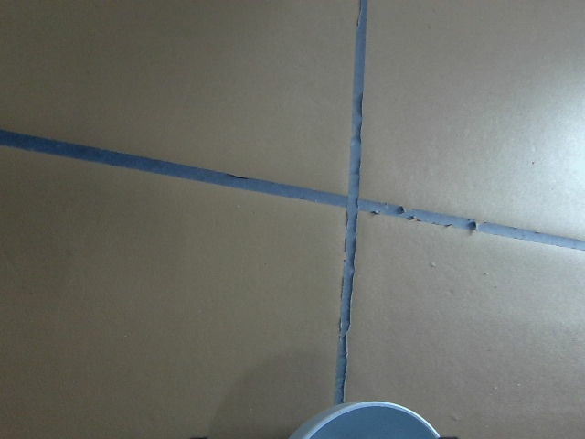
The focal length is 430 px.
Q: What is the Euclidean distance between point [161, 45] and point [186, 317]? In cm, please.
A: 21.9 cm
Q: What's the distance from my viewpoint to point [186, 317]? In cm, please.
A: 31.4 cm
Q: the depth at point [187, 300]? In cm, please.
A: 31.7 cm
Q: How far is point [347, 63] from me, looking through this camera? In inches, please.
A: 16.3 in
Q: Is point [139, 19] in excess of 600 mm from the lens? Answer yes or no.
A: no
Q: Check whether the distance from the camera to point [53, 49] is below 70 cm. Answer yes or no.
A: yes
